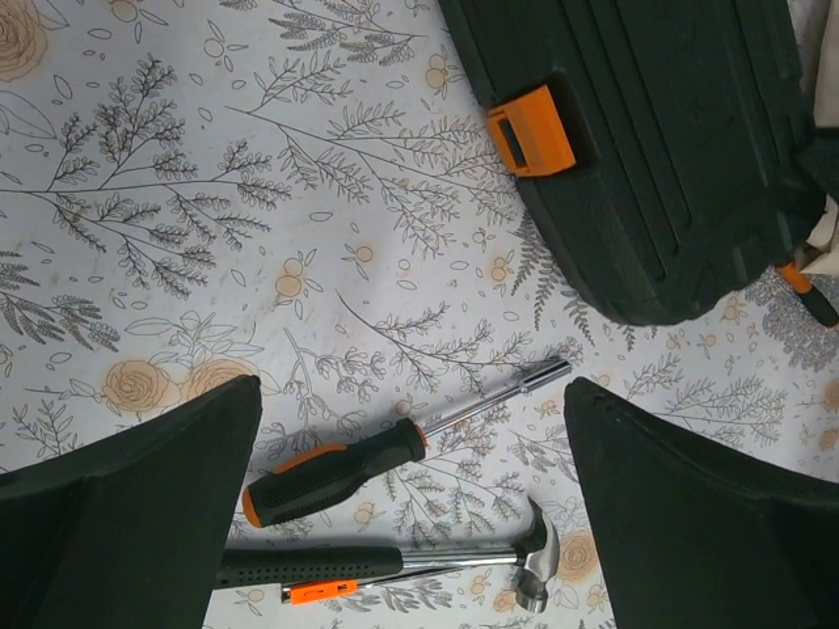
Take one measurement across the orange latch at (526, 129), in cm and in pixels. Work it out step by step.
Actual size: about 3.6 cm
Edge pixels: (515, 100), (544, 176)
Apparent size = sqrt((544 - 515)^2 + (176 - 100)^2) = 81 px
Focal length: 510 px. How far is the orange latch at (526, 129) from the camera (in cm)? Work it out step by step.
Depth = focal length * actual size / apparent size = 510 * 3.6 / 81 = 22.7 cm
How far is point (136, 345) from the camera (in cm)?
24.3
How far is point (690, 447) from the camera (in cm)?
9.2
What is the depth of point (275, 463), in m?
0.275
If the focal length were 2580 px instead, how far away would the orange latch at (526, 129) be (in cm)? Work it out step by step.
Depth = focal length * actual size / apparent size = 2580 * 3.6 / 81 = 114.7 cm
